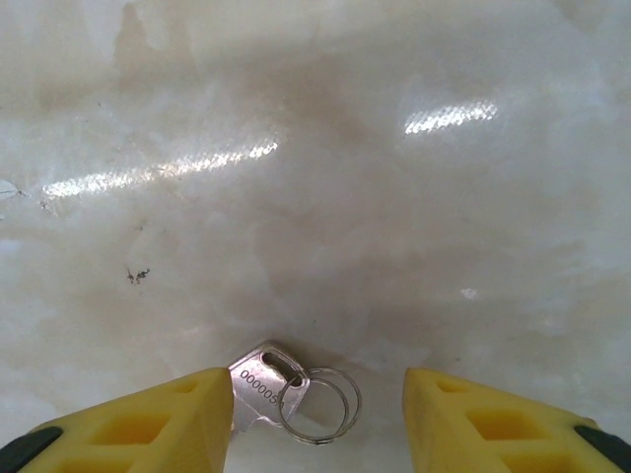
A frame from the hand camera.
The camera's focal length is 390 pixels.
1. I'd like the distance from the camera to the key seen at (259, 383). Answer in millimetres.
around 114 millimetres
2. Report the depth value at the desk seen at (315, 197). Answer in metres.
around 0.100 metres
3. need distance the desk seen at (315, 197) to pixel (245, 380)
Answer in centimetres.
around 5.8 centimetres
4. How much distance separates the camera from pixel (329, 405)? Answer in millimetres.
around 115 millimetres
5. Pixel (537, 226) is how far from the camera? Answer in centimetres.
around 9.8 centimetres
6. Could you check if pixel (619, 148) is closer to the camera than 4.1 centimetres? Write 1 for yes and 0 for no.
0
